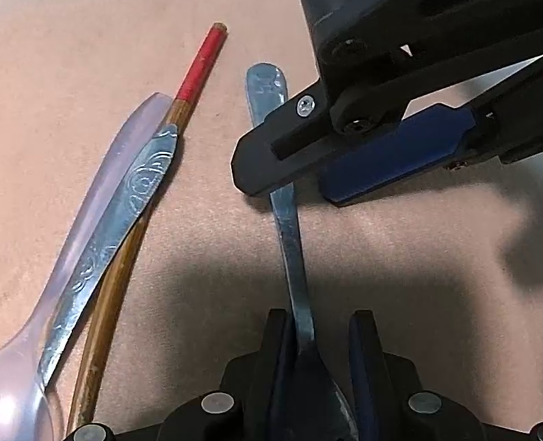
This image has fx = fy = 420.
Prompt: Checking: how far is the spot at (x=210, y=342) from my camera right now? Roughly is fine. Tell me briefly.
Response: Roughly 4 inches.

Prompt: 3 inches — is the spot at (x=330, y=342) closer than that to the camera?
Response: no

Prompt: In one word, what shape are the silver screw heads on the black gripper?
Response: Round

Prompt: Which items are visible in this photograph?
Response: The photograph shows a wooden stick with a red end, a translucent plastic utensil, a patterned metal handle, a slender metal utensil and parts of a black gripper.

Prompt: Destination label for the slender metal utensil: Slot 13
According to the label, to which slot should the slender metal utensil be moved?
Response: Slot 13

Prompt: How far off is the spot at (x=428, y=337) from whoever took this picture? Roughly is fine. Tell me briefly.
Response: Roughly 5 inches.

Prompt: How far away does the engraved handle located at (x=111, y=239) sit from the point where this was shot? Roughly is fine. Tell me briefly.
Response: 5 inches, roughly.

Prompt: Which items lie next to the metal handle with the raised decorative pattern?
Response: The patterned metal handle lies next to a translucent plastic utensil and a thin wooden stick.

